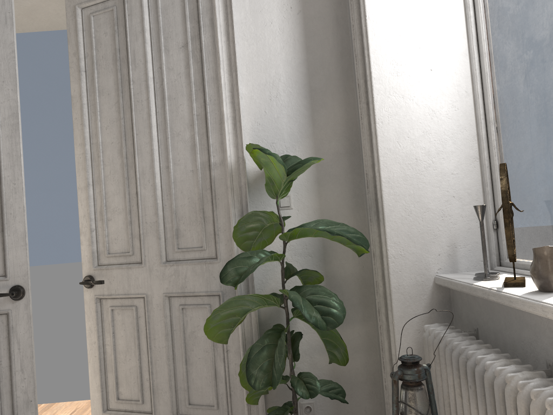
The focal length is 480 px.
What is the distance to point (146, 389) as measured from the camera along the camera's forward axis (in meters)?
2.74

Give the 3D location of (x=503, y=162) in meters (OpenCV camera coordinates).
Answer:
(0.98, -0.21, 2.07)

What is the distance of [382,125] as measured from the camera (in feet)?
7.14

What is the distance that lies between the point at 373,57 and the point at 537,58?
69cm

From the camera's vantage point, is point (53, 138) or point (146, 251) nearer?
point (146, 251)

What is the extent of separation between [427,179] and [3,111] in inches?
86.6

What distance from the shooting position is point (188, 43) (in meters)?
2.65

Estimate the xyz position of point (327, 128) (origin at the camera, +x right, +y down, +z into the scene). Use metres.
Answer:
(0.27, -0.44, 2.54)

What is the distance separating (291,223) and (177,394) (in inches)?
45.3

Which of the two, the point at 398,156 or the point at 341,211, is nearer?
the point at 398,156

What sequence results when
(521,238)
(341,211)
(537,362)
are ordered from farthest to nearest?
1. (341,211)
2. (521,238)
3. (537,362)

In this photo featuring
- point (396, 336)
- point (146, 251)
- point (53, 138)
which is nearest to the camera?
point (396, 336)

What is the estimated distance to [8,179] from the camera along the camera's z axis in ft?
8.29

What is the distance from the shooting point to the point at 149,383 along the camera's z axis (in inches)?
107

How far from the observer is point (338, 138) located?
2.54 meters

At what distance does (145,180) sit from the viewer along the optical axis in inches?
108

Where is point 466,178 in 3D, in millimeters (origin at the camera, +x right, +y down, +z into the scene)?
(861, -150, 2173)

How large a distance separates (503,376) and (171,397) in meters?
1.86

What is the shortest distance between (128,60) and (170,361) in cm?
175

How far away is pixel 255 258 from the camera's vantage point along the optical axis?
6.73ft

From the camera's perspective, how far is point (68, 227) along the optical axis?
41480 mm

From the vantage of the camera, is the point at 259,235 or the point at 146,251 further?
the point at 146,251

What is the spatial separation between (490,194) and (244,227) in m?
1.14
